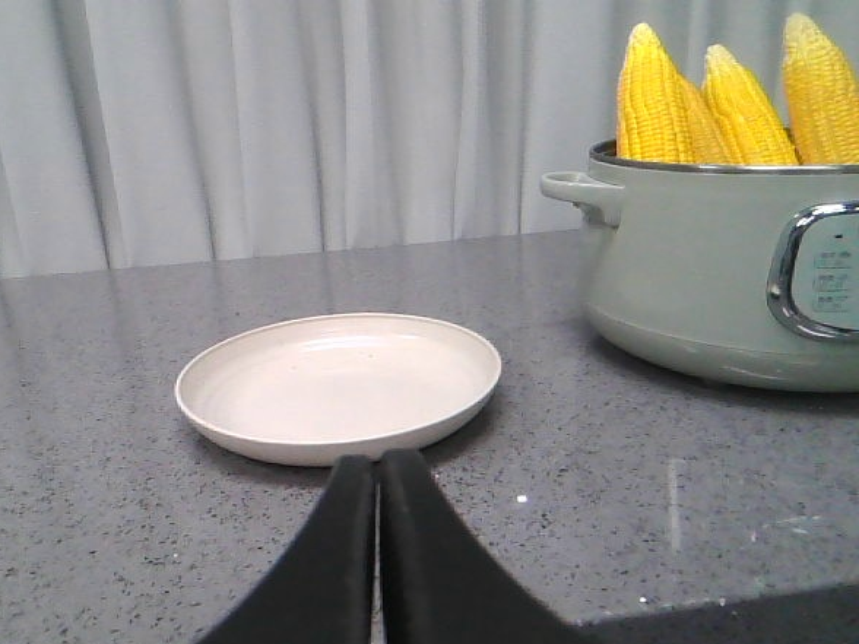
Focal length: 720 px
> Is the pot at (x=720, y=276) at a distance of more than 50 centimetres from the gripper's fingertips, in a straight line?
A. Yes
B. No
B.
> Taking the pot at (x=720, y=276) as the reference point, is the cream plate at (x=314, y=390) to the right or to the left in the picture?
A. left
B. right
A.
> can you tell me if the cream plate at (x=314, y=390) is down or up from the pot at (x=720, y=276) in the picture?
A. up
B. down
B.
